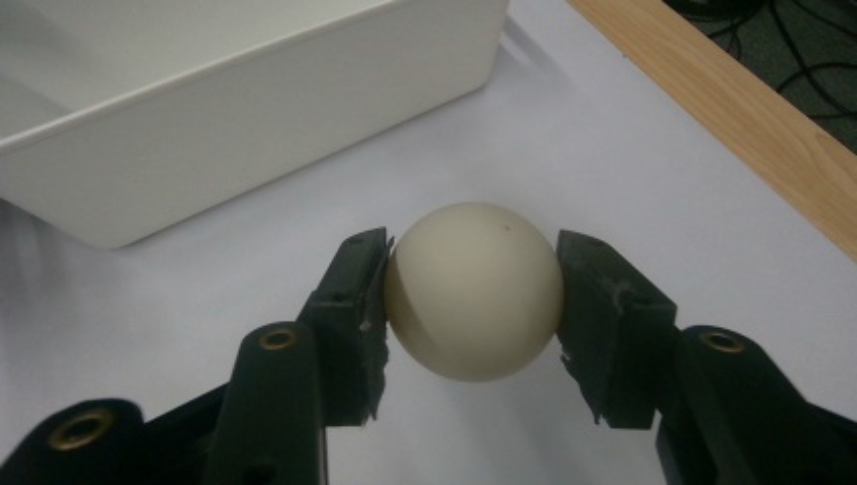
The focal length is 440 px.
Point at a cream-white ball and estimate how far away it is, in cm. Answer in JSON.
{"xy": [471, 292], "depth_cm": 8.1}
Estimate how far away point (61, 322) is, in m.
0.226
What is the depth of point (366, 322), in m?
0.080
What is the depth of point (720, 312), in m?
0.236
